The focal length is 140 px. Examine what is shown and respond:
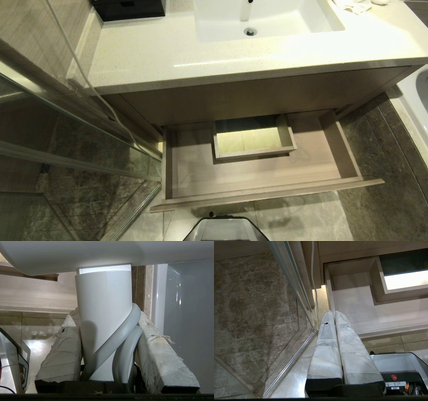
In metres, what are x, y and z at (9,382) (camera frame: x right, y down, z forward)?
(-0.516, 0.325, 0.720)

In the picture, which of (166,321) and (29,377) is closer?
(166,321)

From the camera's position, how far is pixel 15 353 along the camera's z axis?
0.74 m

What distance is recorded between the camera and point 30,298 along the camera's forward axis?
70.8 cm

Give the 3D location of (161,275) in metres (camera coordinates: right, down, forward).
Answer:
(0.228, -0.195, 0.631)

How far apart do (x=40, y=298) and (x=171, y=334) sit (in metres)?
0.65

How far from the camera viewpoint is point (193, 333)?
0.57 meters

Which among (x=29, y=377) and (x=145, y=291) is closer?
(x=145, y=291)

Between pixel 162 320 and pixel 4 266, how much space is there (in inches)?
27.41

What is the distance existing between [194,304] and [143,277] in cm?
23.3

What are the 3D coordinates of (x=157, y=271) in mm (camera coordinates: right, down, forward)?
(215, -213, 633)

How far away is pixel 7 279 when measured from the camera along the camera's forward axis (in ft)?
2.16

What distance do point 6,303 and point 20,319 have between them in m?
0.25

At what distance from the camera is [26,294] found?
699 mm

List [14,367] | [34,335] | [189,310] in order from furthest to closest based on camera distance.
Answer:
1. [34,335]
2. [14,367]
3. [189,310]

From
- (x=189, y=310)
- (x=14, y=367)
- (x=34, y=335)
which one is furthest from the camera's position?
(x=34, y=335)

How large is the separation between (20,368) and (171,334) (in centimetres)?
80.8

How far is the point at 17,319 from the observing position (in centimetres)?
88.1

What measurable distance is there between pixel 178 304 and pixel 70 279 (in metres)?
0.55

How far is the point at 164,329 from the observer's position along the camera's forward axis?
2.054ft

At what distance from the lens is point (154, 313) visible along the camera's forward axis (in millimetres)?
601

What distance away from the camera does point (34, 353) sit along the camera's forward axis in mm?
936
